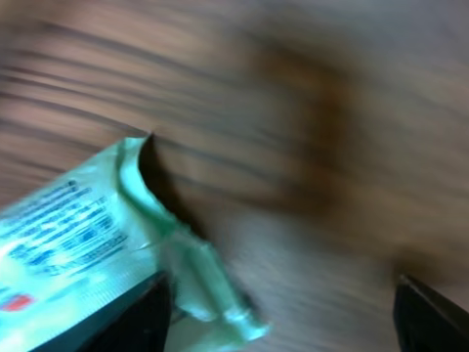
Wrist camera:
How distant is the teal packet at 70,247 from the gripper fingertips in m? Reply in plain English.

About 0.060 m from the teal packet at 70,247.

